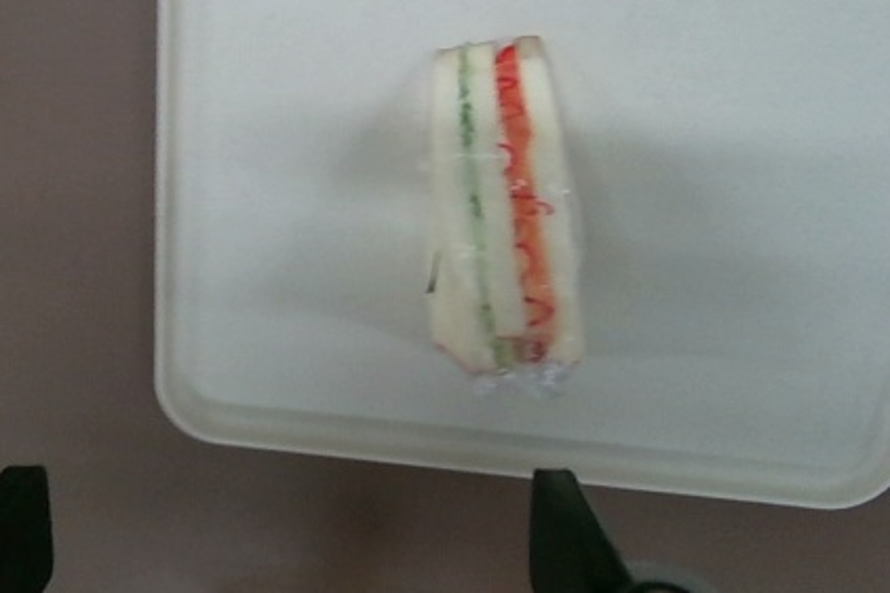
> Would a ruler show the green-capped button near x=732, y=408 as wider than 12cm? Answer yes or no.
Not found.
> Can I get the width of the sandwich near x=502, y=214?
5.5cm.
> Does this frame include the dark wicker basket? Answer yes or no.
No.
